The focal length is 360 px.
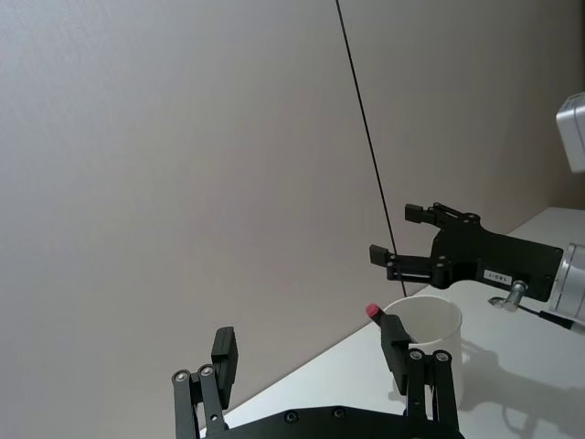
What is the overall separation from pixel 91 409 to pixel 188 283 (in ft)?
0.585

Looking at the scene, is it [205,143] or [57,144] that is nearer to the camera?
[57,144]

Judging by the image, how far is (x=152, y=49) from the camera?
0.396 m

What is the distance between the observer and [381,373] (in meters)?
0.485

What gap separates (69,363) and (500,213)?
0.748 metres

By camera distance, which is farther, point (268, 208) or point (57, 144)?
point (268, 208)

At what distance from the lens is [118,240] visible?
1.331 feet

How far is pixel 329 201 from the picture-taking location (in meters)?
0.530

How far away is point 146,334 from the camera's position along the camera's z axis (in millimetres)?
436

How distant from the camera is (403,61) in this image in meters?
0.555

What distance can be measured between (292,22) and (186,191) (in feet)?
0.851

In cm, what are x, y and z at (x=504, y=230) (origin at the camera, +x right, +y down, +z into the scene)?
(42.3, 3.1, 72.0)

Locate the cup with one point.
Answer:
(434,340)

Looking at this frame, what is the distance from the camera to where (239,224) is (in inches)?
18.58

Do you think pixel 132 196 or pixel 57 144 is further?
pixel 132 196

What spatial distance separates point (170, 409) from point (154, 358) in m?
0.077

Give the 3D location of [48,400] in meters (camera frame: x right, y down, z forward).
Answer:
(-0.269, 0.204, 0.392)

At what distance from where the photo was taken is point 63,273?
0.382 metres
